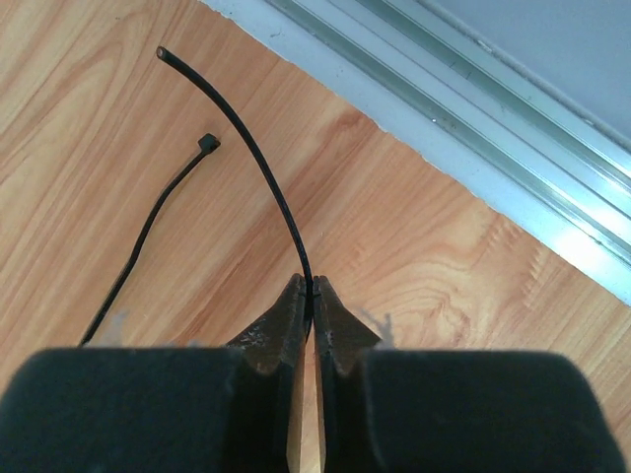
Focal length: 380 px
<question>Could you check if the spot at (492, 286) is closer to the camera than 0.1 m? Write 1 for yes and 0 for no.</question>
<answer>0</answer>
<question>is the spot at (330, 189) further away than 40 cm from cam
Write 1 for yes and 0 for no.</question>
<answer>0</answer>
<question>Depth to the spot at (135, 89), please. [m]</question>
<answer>0.181</answer>
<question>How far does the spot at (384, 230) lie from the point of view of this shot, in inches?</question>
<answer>6.8</answer>
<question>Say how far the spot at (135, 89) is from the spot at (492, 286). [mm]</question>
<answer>188</answer>
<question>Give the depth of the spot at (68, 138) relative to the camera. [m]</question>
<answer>0.185</answer>
